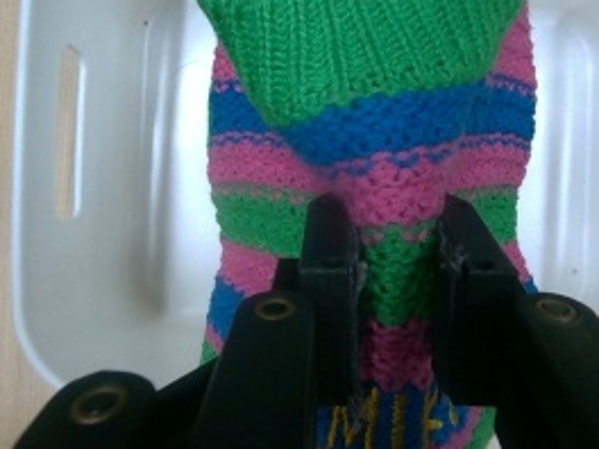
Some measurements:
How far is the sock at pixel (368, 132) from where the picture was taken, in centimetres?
9 cm
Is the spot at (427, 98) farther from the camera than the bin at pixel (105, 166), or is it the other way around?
The bin at pixel (105, 166)
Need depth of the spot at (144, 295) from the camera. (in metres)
0.27 m
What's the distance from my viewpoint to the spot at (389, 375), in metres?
0.09 m
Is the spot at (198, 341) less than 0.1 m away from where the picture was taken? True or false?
False
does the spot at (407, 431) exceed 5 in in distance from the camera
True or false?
False
